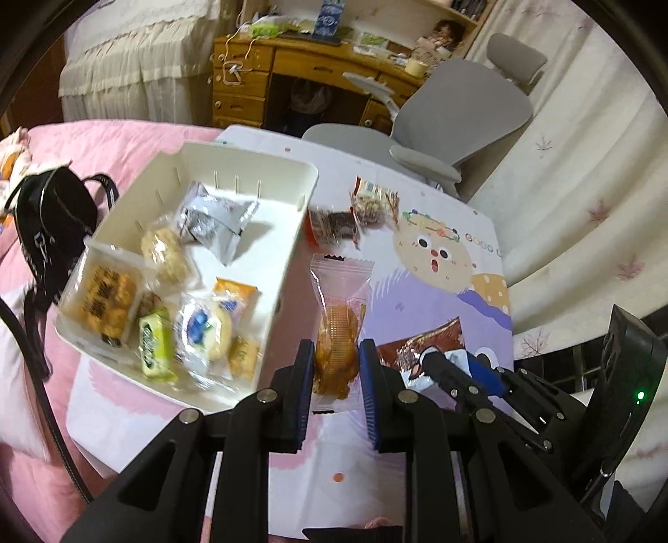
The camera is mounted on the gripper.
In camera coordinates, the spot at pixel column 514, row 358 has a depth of 375 mm.
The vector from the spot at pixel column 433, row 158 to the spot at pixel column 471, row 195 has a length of 197 mm.
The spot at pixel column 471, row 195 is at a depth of 659 mm.
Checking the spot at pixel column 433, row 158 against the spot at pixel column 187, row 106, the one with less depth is the spot at pixel column 433, row 158.
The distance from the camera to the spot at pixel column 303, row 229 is 375 mm.
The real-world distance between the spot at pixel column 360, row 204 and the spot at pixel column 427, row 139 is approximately 584 mm.
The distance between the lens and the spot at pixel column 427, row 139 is 742 mm.
